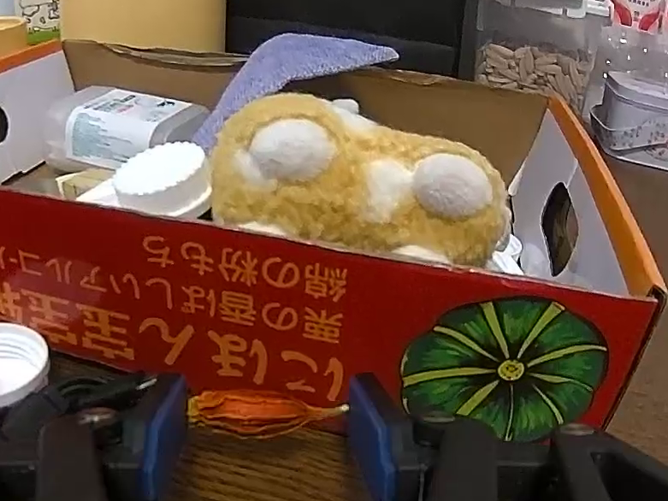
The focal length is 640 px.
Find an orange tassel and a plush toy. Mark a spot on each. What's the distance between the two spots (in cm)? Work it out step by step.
Orange tassel: pixel (250, 413), depth: about 19.2 cm
Plush toy: pixel (298, 166), depth: about 19.1 cm
Offset across the image: about 7.7 cm
Depth offset = 19.2 - 19.1 = 0.1 cm
Total distance = sqrt(offset across the image^2 + depth offset^2) = sqrt(7.7^2 + 0.1^2) = 7.7 cm
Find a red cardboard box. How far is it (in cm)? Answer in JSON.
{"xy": [221, 305], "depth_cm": 18.3}
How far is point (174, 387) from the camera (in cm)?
12.0
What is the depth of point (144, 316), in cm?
19.4
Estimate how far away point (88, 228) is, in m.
0.183
